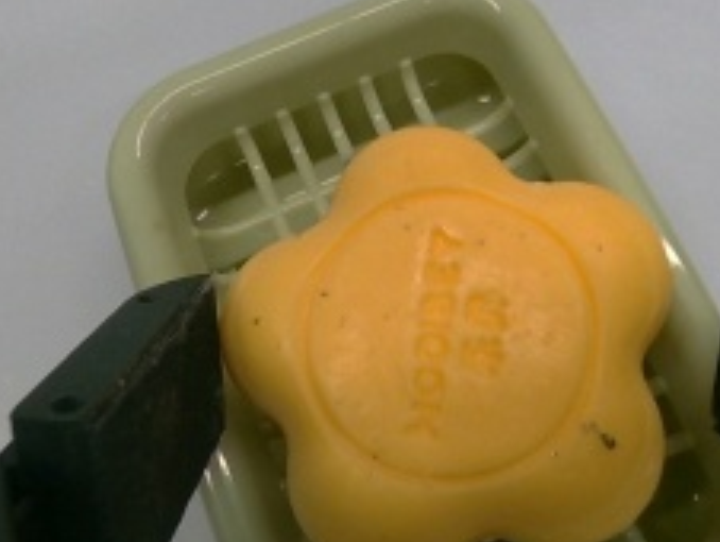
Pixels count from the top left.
- Which way, closer to the camera or farther from it, must the orange flower-shaped soap be carried to arrive at the soap dish located at (x=438, y=52)?
a) closer b) farther
- b
- Hey, quick question: would the orange flower-shaped soap be narrow enough for the gripper if the fingers open to 2 cm?
a) Yes b) No
- b
- Up or down in the image: which way must the soap dish located at (x=438, y=52) move to reach the orange flower-shaped soap?
a) up b) down
- b
